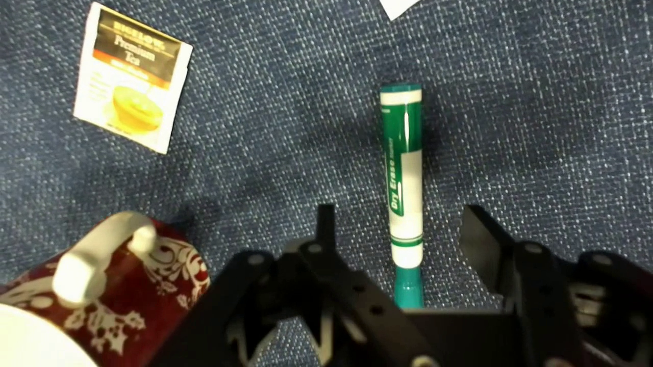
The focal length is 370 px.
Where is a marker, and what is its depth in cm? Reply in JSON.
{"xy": [400, 95], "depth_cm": 17.1}
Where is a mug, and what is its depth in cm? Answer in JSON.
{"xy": [94, 309], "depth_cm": 16.5}
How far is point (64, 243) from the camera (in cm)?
24.8
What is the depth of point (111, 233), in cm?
15.5
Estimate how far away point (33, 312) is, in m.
0.150
